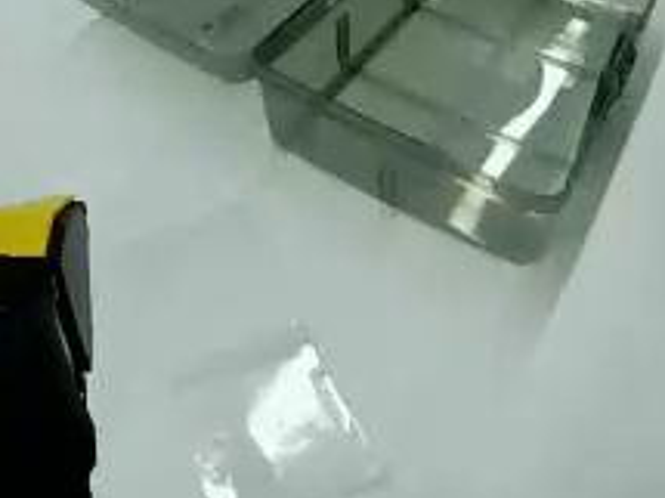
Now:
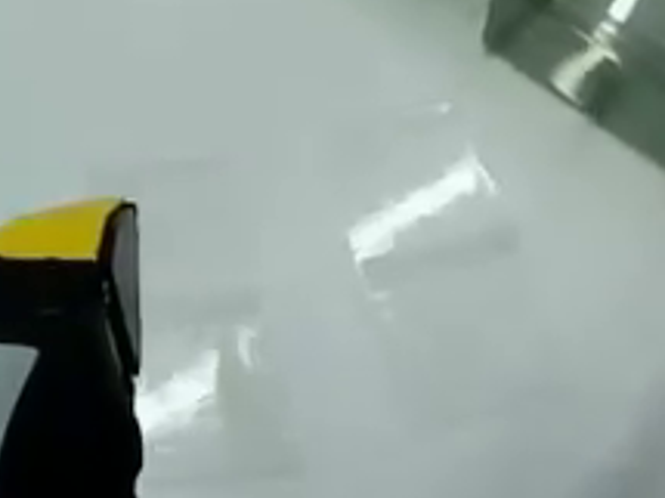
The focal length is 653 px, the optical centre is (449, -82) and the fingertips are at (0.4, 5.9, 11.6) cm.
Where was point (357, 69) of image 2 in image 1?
[155, 184]
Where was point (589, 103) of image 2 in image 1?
[385, 188]
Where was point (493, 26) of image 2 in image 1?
[279, 122]
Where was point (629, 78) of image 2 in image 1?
[429, 155]
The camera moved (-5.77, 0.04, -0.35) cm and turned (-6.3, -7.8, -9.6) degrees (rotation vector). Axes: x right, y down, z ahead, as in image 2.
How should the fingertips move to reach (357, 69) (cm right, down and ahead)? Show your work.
Match in image 1: (155, 184)
Lens distortion: too large to triangulate
Depth ≈ 23.5 cm
Right of the camera ≈ -3.4 cm
Down from the camera ≈ 5.6 cm
Offset = (right, down, depth) - fingertips = (-3.4, 5.6, 23.5) - (0.4, 5.9, 11.6) = (-3.8, -0.3, 11.9) cm
Would closing now pinch that exact spot? no
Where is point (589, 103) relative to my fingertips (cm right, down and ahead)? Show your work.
Match in image 1: (385, 188)
Lens distortion: too large to triangulate
Depth ≈ 22.4 cm
Right of the camera ≈ 5.0 cm
Down from the camera ≈ 6.6 cm
Offset = (right, down, depth) - fingertips = (5.0, 6.6, 22.4) - (0.4, 5.9, 11.6) = (4.6, 0.7, 10.8) cm
Would closing now pinch that exact spot? no
